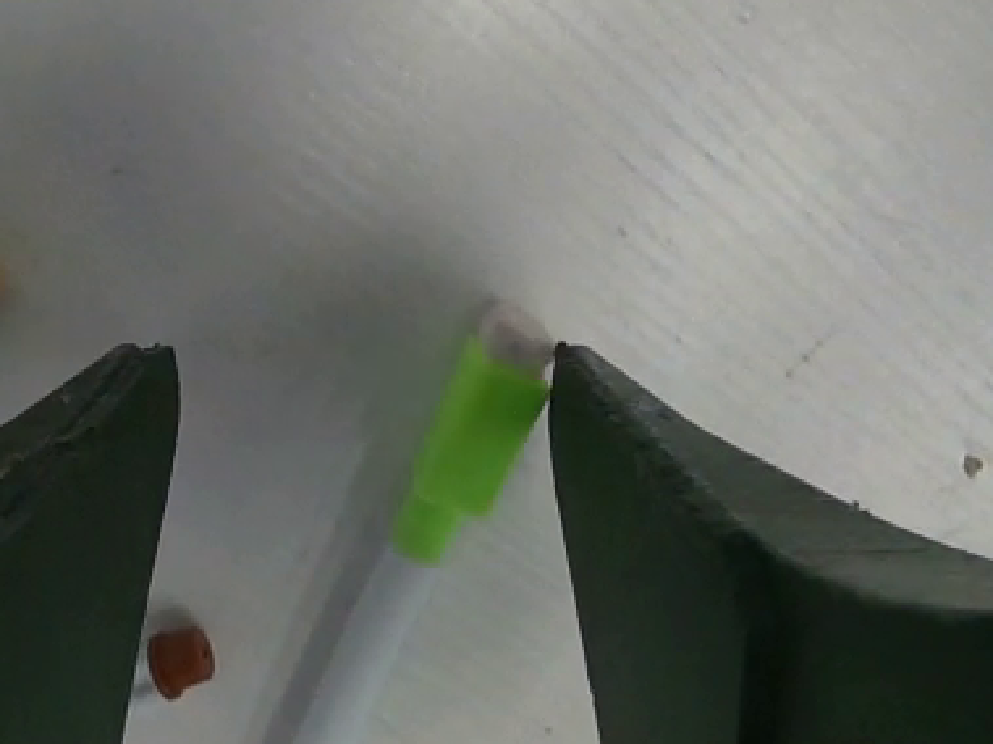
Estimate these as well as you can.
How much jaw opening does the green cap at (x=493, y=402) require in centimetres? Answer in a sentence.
The real-world width of the green cap at (x=493, y=402) is close to 1.3 cm.
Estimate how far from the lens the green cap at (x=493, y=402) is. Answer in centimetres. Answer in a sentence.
In camera coordinates, the green cap at (x=493, y=402) has a depth of 15.1 cm.
